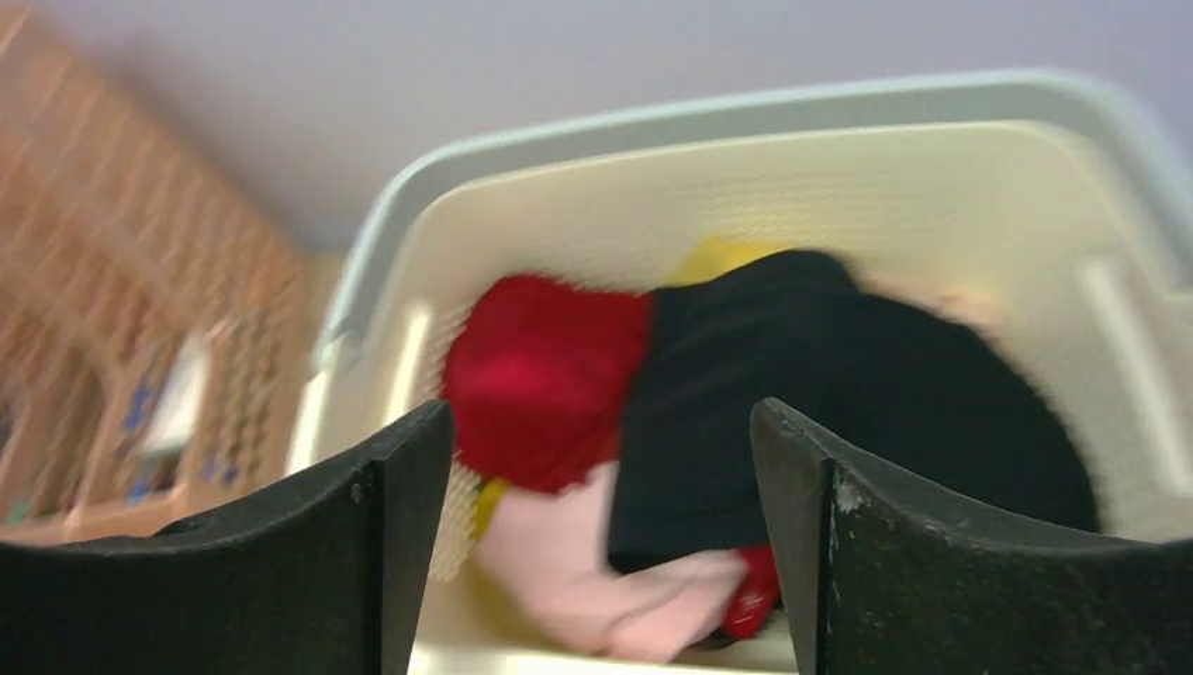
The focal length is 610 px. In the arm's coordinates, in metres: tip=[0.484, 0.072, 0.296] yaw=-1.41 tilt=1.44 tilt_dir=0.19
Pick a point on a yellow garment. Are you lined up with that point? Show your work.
Yellow garment: pixel (711, 260)
Where the gripper would land if lowered vertically: (686, 560)
Offset right in the image ≈ 0.028 m
Offset up in the image ≈ 0.184 m
Image right, in the arm's axes = (cos(yaw), sin(yaw)) = (cos(-1.41), sin(-1.41)) = (0.160, -0.987)
Image up, in the arm's axes = (-sin(yaw), cos(yaw)) = (0.987, 0.160)
Move = offset right × image right + offset up × image up = 0.028 × (0.160, -0.987) + 0.184 × (0.987, 0.160) = (0.186, 0.002) m
New position = tip + move = (0.484, 0.072) + (0.186, 0.002) = (0.670, 0.074) m
Length of the move = √(0.186² + 0.002²) = 0.186 m
Lined up (within 0.02 m)? 0.186 ≥ 0.02, so no
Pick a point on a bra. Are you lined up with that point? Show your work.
Bra: pixel (858, 394)
Where the gripper would land if lowered vertically: (686, 560)
Offset right in the image ≈ 0.087 m
Offset up in the image ≈ 0.059 m
Image right, in the arm's axes = (cos(yaw), sin(yaw)) = (cos(-1.41), sin(-1.41)) = (0.160, -0.987)
Image up, in the arm's axes = (-sin(yaw), cos(yaw)) = (0.987, 0.160)
Move = offset right × image right + offset up × image up = 0.087 × (0.160, -0.987) + 0.059 × (0.987, 0.160) = (0.072, -0.076) m
New position = tip + move = (0.484, 0.072) + (0.072, -0.076) = (0.556, -0.004) m
Length of the move = √(0.072² + (-0.076)²) = 0.105 m
Lined up (within 0.02 m)? 0.105 ≥ 0.02, so no
